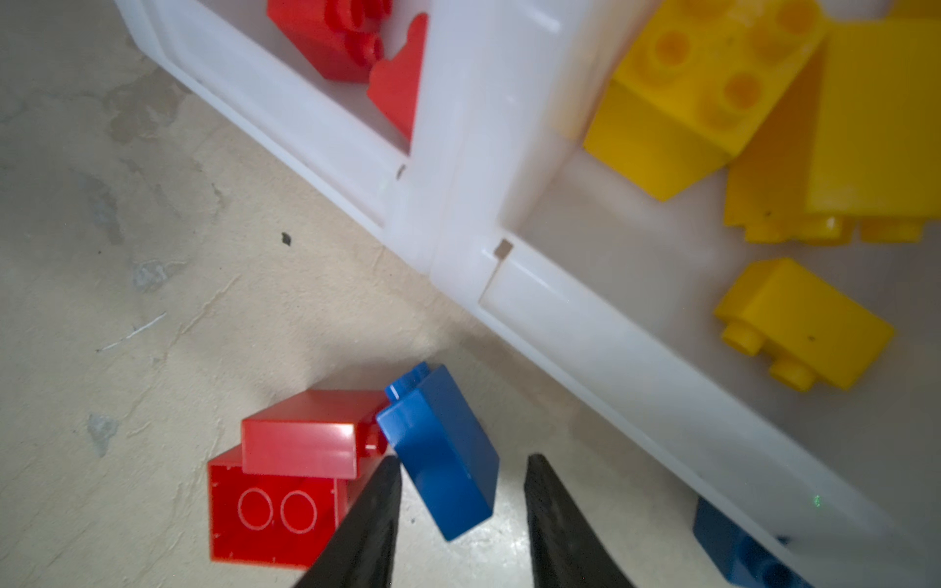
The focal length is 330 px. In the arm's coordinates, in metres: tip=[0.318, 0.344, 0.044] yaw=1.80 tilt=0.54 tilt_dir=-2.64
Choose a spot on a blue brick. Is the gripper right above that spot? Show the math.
Blue brick: at (443, 458)
Where the gripper would land: (461, 478)
Offset right in the image ≈ -0.005 m
Offset up in the image ≈ 0.006 m
Image right, in the arm's axes = (cos(yaw), sin(yaw)) = (cos(1.80), sin(1.80)) = (-0.227, 0.974)
Image up, in the arm's axes = (-sin(yaw), cos(yaw)) = (-0.974, -0.227)
Move = offset right · image right + offset up · image up = -0.005 · (-0.227, 0.974) + 0.006 · (-0.974, -0.227) = (-0.005, -0.006) m
Goal = tip + move = (0.318, 0.344) + (-0.005, -0.006) = (0.313, 0.338) m
Length of the move = √((-0.005)² + (-0.006)²) = 0.008 m
Lined up (within 0.02 m)? 0.008 < 0.02, so yes
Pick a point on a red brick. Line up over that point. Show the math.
Red brick: at (305, 433)
Where the gripper would land: (461, 478)
Offset right in the image ≈ -0.048 m
Offset up in the image ≈ 0.009 m
Image right, in the arm's axes = (cos(yaw), sin(yaw)) = (cos(1.80), sin(1.80)) = (-0.227, 0.974)
Image up, in the arm's axes = (-sin(yaw), cos(yaw)) = (-0.974, -0.227)
Move = offset right · image right + offset up · image up = -0.048 · (-0.227, 0.974) + 0.009 · (-0.974, -0.227) = (0.002, -0.049) m
Goal = tip + move = (0.318, 0.344) + (0.002, -0.049) = (0.320, 0.295) m
Length of the move = √(0.002² + (-0.049)²) = 0.049 m
Already lined up (within 0.02 m)? 0.049 ≥ 0.02, so no
